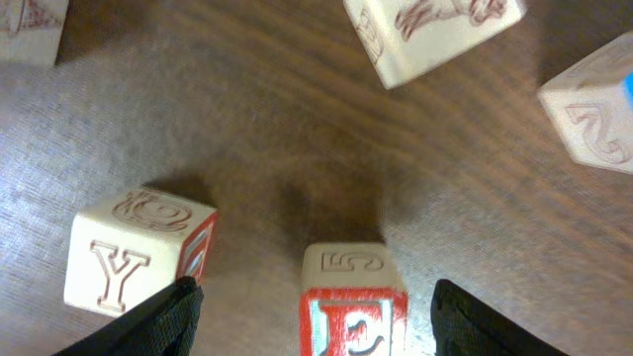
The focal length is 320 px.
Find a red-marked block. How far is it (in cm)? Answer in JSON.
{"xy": [354, 300], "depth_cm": 8.8}
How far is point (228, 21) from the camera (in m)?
0.104
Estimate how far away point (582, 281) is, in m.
0.118
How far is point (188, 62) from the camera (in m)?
0.107
